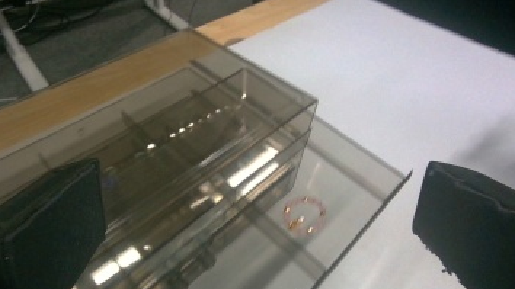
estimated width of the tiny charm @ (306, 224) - 3.5 centimetres
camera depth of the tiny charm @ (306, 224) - 26.5 centimetres
